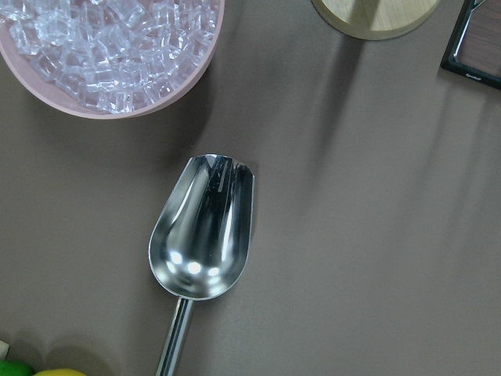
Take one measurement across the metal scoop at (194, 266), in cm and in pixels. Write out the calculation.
Real size ≈ 9.4 cm
Endpoints: (149, 245), (234, 285)
Apparent size = √((234 - 149)² + (285 - 245)²) = 94 px
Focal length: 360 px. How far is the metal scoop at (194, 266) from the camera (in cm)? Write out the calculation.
Depth = focal length × real size / apparent size = 360 × 9.4 / 94 = 36.0 cm
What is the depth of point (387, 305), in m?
0.392
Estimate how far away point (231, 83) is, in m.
0.395
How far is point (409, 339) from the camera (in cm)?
39.2
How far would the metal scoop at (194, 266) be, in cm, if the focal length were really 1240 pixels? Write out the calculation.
Depth = focal length × real size / apparent size = 1240 × 9.4 / 94 = 124.0 cm
